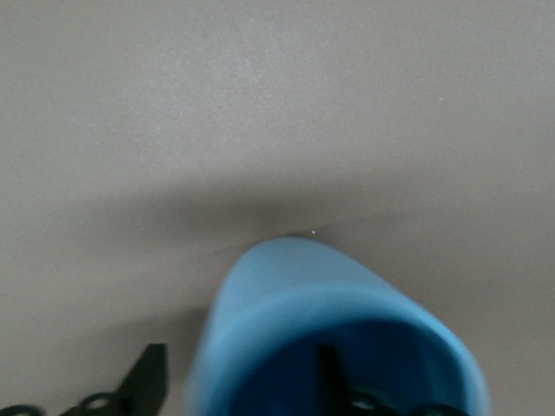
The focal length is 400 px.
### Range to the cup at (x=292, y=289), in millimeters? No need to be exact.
138 millimeters

